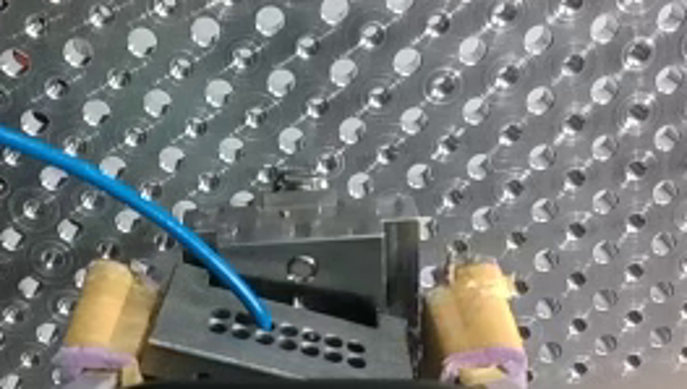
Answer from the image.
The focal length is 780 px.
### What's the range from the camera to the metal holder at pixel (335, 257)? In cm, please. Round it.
13 centimetres

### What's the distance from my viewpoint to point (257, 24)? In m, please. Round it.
0.24 metres

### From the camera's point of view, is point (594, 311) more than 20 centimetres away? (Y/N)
Y

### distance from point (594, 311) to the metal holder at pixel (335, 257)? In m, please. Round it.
0.19 metres

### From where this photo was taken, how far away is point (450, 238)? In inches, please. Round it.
11 inches

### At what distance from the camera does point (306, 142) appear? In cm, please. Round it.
25 centimetres

